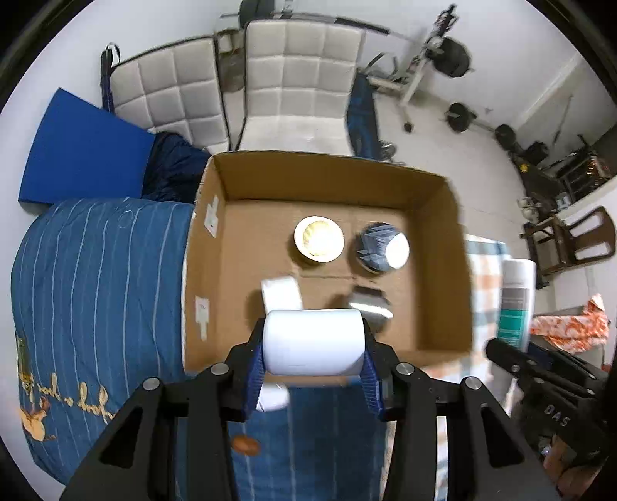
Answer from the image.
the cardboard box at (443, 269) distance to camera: 30.1 centimetres
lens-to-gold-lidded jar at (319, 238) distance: 32.1 centimetres
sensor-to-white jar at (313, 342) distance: 9.2 centimetres
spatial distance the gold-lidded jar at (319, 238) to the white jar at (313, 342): 23.8 centimetres
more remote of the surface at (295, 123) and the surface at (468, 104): the surface at (468, 104)
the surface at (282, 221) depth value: 34.9 centimetres
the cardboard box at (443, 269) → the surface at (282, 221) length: 24.9 centimetres
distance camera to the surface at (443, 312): 29.4 centimetres
